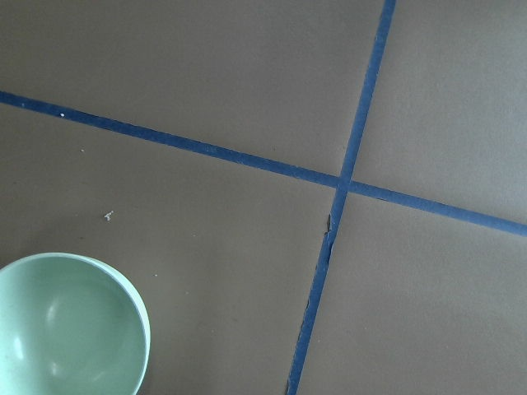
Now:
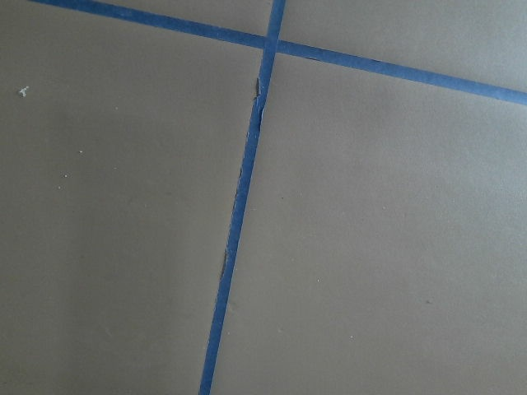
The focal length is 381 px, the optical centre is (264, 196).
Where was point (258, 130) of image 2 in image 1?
[327, 263]
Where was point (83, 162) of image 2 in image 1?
[156, 285]
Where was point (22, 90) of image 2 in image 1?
[107, 215]
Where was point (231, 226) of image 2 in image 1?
[295, 357]
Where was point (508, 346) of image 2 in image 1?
out of view
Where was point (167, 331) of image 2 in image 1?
out of view
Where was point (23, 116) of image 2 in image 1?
[104, 239]
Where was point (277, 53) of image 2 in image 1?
[348, 193]
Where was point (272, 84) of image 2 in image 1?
[342, 221]
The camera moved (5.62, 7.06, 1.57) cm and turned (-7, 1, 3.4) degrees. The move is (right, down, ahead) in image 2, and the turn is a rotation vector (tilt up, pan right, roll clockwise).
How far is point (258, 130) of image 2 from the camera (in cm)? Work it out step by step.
In image 1: (327, 263)
Lens distortion: small
Without the rotation = (327, 263) rotated by (7, -1, -3.4) degrees = (322, 212)
Shift in y = 212 - 130 = 82 px
Pixels from centre = 212 - 196 = 16 px
Depth = (focal length * move down - pixels from centre * move ahead) / shift = (381 * 7.06 - 16 * 1.57) / 82 = (2689.86 - 25.12) / 82 = 2664.74 / 82 = 32.5 cm
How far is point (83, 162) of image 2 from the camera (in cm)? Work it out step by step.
In image 1: (156, 285)
Lens distortion: small
Without the rotation = (156, 285) rotated by (7, -1, -3.4) degrees = (155, 244)
Shift in y = 244 - 162 = 82 px
Pixels from centre = 244 - 196 = 48 px
Depth = (focal length * move down - pixels from centre * move ahead) / shift = (381 * 7.06 - 48 * 1.57) / 82 = (2689.86 - 75.36) / 82 = 2614.5 / 82 = 31.9 cm
